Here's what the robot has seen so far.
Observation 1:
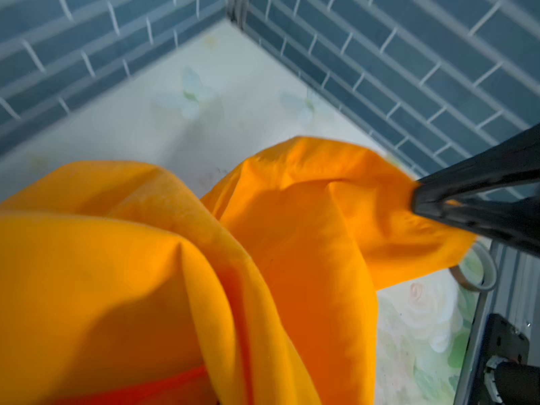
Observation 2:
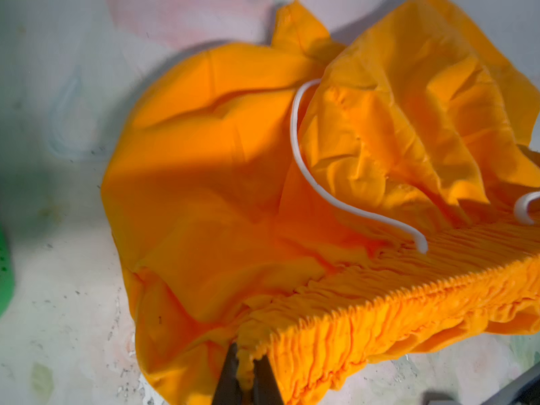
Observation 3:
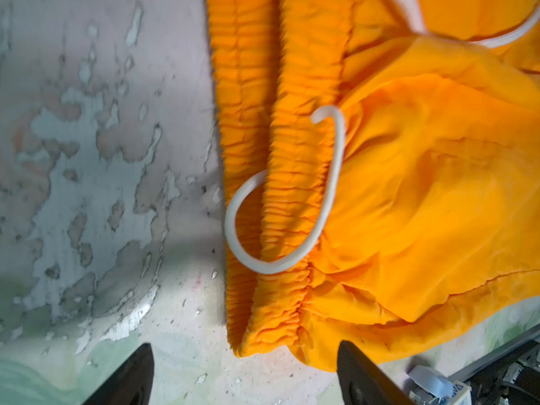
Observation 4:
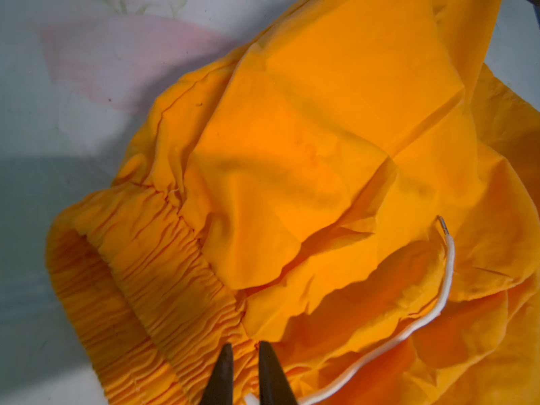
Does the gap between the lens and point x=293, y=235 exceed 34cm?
No
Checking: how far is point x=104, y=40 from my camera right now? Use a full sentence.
From the viewpoint of this photo, point x=104, y=40 is 12.8cm away.
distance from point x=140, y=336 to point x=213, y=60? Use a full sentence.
A string stretched from point x=140, y=336 to point x=213, y=60 would measure 16.4cm.
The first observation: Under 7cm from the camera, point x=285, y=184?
No
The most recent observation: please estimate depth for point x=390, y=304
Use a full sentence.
The picture puts point x=390, y=304 at a depth of 16.4cm.
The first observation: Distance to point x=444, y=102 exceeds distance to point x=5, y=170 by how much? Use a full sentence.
The extra depth of point x=444, y=102 over point x=5, y=170 is 17.6cm.
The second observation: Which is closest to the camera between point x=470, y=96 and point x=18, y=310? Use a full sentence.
For point x=470, y=96 versus point x=18, y=310, closer to the camera is point x=18, y=310.
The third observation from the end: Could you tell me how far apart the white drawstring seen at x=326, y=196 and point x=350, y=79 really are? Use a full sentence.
Measured point to point, the white drawstring seen at x=326, y=196 and point x=350, y=79 are 11.9cm apart.
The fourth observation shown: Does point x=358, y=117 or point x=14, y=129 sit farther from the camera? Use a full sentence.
Of point x=358, y=117 and point x=14, y=129, the more distant from the viewpoint is point x=358, y=117.
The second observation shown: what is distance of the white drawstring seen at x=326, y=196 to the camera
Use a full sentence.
In camera coordinates, the white drawstring seen at x=326, y=196 has a depth of 19.5cm.
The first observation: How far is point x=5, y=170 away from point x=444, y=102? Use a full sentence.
The vector from point x=5, y=170 to point x=444, y=102 has a length of 74.5cm.
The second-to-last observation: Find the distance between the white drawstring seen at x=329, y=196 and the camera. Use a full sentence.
In camera coordinates, the white drawstring seen at x=329, y=196 has a depth of 10.9cm.
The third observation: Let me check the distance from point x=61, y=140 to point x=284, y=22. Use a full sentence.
A straight line from point x=61, y=140 to point x=284, y=22 would be 10.0cm long.
